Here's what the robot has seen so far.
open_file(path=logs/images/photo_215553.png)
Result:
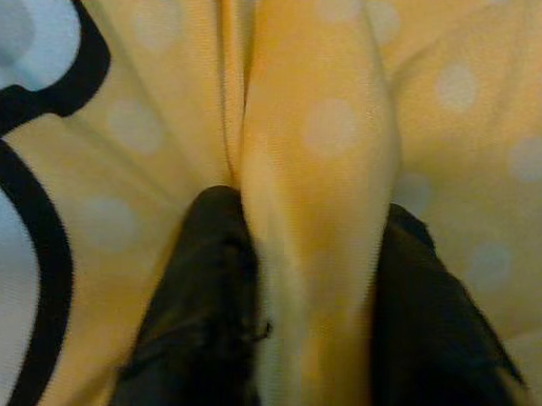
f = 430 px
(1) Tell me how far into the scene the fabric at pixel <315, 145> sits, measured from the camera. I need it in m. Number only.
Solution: 0.078
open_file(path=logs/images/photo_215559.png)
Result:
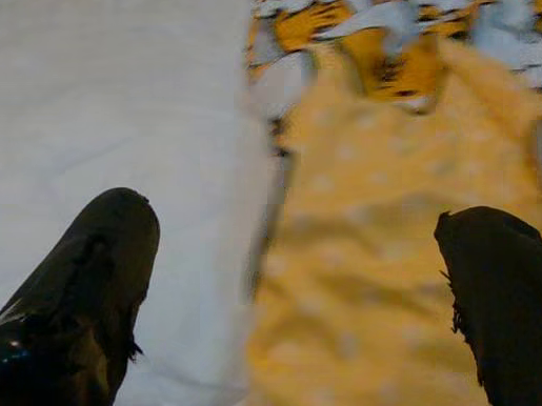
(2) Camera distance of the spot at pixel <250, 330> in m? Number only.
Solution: 0.248
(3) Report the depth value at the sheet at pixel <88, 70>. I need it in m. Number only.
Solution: 0.462
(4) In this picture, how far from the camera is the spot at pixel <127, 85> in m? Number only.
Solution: 0.435
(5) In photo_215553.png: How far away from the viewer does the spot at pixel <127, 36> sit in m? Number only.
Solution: 0.090
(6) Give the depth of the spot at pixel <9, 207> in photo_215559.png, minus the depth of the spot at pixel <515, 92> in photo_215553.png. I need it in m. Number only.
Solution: 0.225
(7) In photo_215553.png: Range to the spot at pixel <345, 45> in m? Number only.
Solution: 0.081
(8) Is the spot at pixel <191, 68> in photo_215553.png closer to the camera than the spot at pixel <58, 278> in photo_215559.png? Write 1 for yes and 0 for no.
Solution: 0
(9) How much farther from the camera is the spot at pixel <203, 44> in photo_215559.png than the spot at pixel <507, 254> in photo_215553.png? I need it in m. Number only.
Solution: 0.398
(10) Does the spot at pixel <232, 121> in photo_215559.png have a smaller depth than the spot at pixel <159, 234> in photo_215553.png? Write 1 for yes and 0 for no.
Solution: 0
